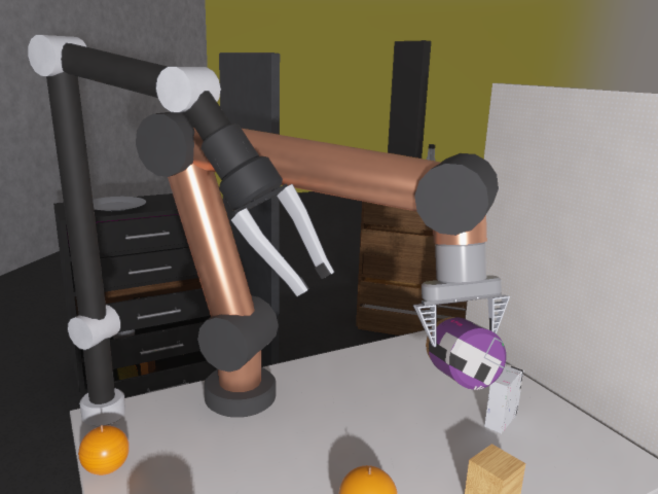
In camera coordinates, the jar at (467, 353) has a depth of 78.6 centimeters.
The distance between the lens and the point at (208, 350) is 96.1 centimeters.
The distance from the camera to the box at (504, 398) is 94.1 centimeters.
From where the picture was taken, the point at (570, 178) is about 107.8 centimeters away.
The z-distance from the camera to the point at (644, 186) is 95.3 centimeters.
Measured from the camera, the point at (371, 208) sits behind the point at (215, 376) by 155.3 centimeters.
